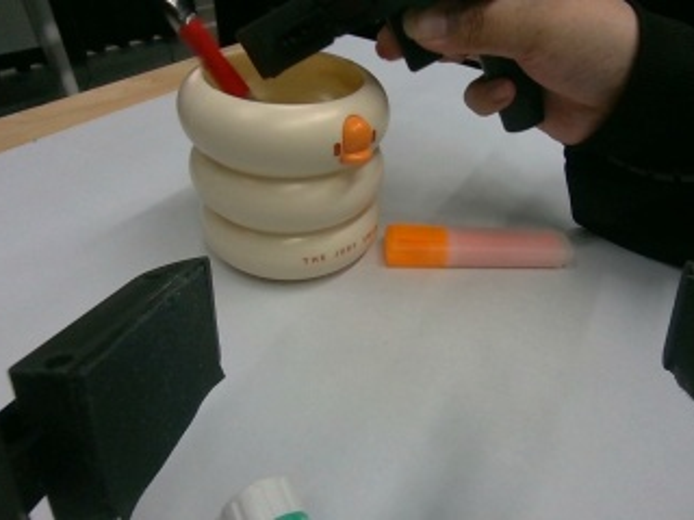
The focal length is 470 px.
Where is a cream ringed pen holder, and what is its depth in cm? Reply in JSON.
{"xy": [287, 163], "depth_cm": 20.8}
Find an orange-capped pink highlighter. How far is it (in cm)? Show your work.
Position in the image: (421, 245)
Opposite edges: (384, 244), (571, 248)
Size in the image = sqrt((571 - 384)^2 + (248 - 244)^2) = 187 px
True size ≈ 11.7 cm
Distance from the camera = focal length * true size / size in the image = 470 * 11.7 / 187 = 29.4 cm
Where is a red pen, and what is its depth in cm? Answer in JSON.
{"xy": [191, 29], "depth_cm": 20.8}
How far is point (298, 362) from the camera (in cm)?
22.1
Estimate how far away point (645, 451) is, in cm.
20.5
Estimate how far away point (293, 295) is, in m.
0.253
